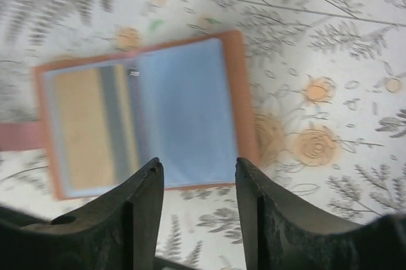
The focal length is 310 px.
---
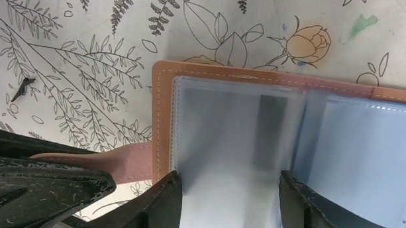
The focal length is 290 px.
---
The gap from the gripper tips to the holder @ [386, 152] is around 7.5 centimeters.
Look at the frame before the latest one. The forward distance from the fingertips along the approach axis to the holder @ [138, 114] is 6.3 centimeters.
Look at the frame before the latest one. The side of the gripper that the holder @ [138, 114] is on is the left.
